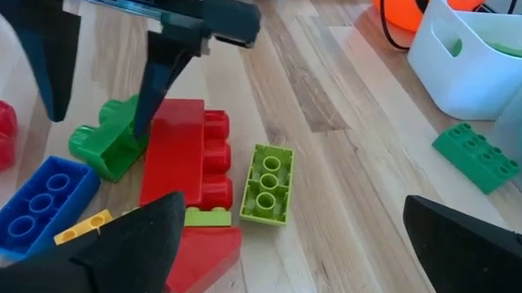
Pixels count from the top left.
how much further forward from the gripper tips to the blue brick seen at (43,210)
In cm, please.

about 6.3 centimeters

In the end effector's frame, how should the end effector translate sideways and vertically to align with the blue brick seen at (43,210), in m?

left: 0.148 meters, then down: 0.041 meters

